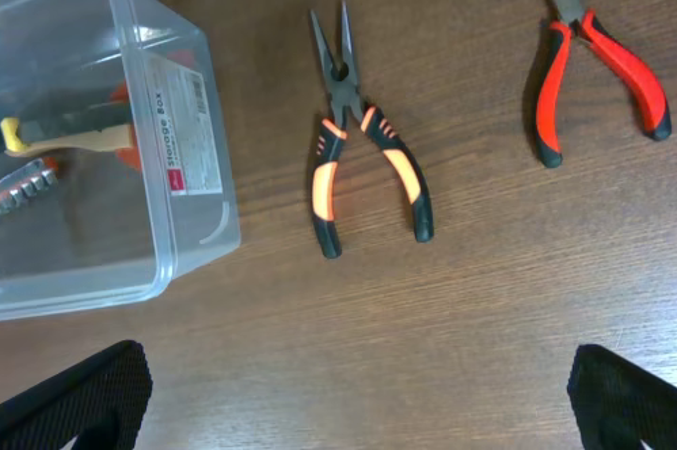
Which side should I shove the red-handled pliers at (626, 64) from, right or left, so it slides out of the frame across the closer side edge?
Left
To hide the red-handled pliers at (626, 64), which half of the photo should you cover, the left or right?
Right
